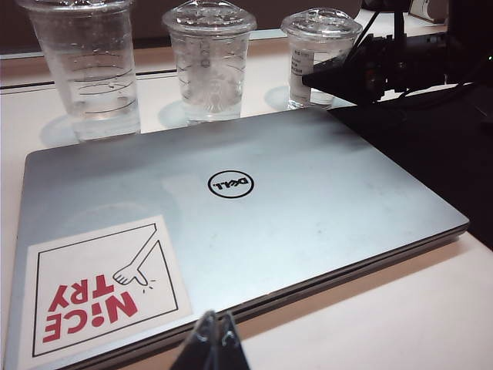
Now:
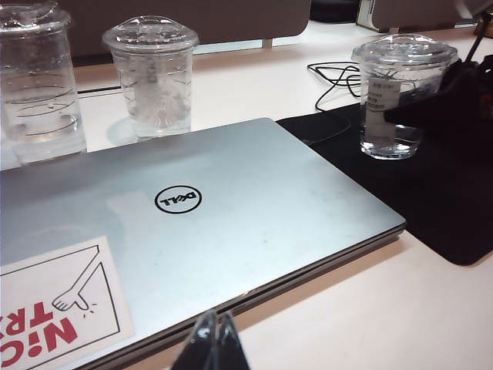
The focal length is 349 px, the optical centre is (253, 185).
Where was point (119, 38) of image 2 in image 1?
[179, 20]
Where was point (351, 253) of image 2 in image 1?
[408, 252]
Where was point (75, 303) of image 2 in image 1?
[134, 278]
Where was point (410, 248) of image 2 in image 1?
[471, 249]
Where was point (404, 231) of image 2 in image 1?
[465, 232]
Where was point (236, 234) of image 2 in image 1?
[290, 223]
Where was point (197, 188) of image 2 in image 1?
[249, 174]
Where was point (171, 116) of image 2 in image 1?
[223, 101]
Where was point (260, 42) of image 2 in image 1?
hidden
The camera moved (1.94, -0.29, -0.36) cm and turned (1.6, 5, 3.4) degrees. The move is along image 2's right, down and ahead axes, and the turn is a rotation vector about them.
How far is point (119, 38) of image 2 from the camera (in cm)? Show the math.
Match in image 1: (179, 20)
Lens distortion: small
With the camera's turn undone = (179, 20) rotated by (-1.6, -5, -3.4) degrees = (138, 34)
Parallax in x = 138 - 119 = 19 px
Pixels from centre = 138 - 253 = -115 px
Depth = (focal length · move right - pixels from centre · move ahead) / parallax = (349 · 1.94 - (-115) · (-0.36)) / 19 = (677.06 - 41.4) / 19 = 635.66 / 19 = 33.5 cm
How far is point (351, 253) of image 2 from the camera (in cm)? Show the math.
Match in image 1: (408, 252)
Lens distortion: small
With the camera's turn undone = (408, 252) rotated by (-1.6, -5, -3.4) degrees = (377, 251)
Parallax in x = 377 - 351 = 26 px
Pixels from centre = 377 - 253 = 124 px
Depth = (focal length · move right - pixels from centre · move ahead) / parallax = (349 · 1.94 - 124 · (-0.36)) / 26 = (677.06 - (-44.64)) / 26 = 721.7 / 26 = 27.8 cm
